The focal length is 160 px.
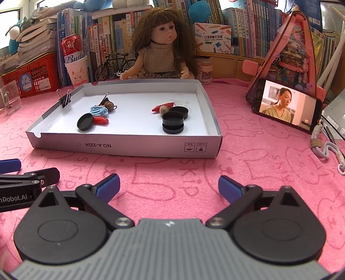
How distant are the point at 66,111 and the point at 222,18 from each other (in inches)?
21.69

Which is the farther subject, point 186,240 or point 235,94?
point 235,94

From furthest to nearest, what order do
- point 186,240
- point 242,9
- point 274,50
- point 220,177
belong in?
point 242,9, point 274,50, point 220,177, point 186,240

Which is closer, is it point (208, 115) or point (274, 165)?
point (274, 165)

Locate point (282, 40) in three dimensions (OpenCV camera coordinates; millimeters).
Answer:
(228, -196, 223)

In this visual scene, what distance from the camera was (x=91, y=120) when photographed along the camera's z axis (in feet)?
0.80

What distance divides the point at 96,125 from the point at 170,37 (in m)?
0.28

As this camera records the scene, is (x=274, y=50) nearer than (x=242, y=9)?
Yes

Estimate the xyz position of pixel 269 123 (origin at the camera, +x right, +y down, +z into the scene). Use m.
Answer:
(0.194, -0.026, 0.274)

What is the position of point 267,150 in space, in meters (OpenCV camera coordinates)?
(0.146, 0.020, 0.211)

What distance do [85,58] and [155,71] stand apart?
237 millimetres

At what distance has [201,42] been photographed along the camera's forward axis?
16.80 inches

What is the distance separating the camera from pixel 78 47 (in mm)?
374

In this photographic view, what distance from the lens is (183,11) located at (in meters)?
0.41

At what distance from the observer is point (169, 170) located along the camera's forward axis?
18.5 centimetres

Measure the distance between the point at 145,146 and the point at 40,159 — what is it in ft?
0.56

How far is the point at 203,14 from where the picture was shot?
1.234 ft

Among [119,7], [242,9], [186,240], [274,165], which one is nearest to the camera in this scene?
[186,240]

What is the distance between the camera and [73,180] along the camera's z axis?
0.16 m

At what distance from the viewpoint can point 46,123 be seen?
237mm

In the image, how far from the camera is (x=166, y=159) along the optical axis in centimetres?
19.8

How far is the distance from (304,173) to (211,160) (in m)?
0.15

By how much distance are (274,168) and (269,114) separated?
15.5 centimetres
